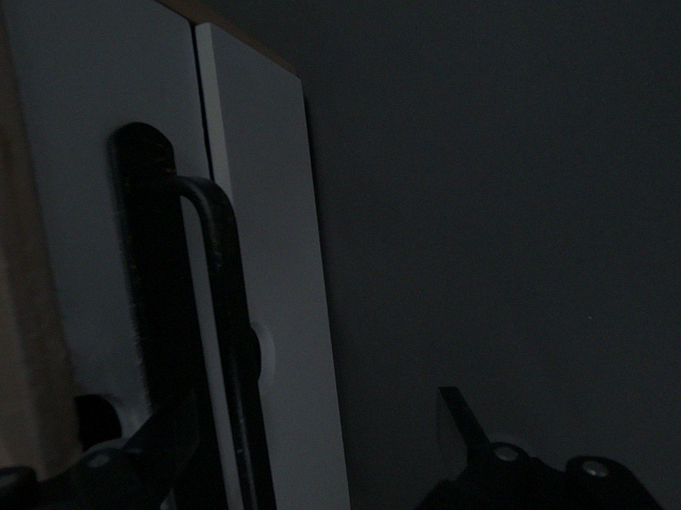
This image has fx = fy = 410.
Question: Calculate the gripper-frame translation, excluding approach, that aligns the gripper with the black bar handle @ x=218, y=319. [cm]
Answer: Left: 3 cm, then up: 4 cm

